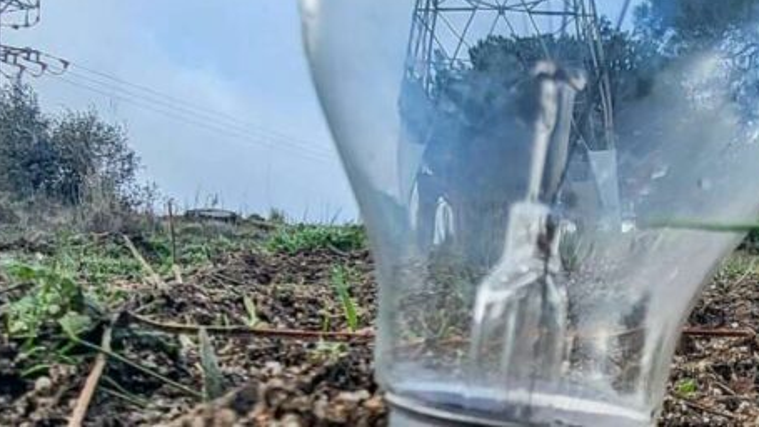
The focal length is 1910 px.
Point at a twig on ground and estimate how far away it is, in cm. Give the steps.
Location: (252, 331)
Endpoints: (125, 316), (372, 337)
Apparent span = √((372 - 125)² + (337 - 316)²) = 248 px
True span ≈ 5.0 cm
Depth = focal length · true span / apparent span = 1910 · 5.0 / 248 = 38.5 cm
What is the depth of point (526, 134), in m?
0.33
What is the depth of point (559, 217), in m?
0.33
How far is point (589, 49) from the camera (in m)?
0.34
